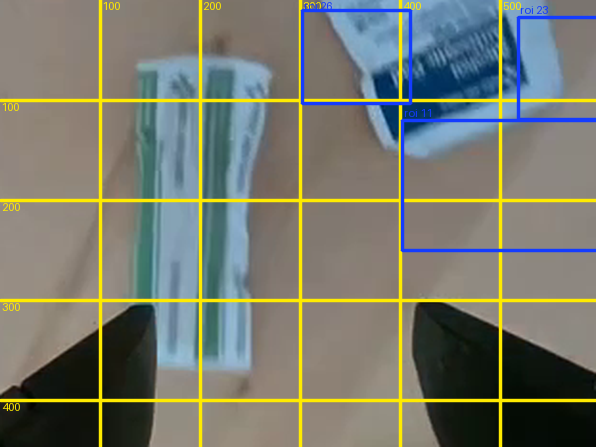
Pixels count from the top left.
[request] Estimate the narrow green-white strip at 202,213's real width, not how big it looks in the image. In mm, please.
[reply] 29
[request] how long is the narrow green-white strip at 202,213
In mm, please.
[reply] 88
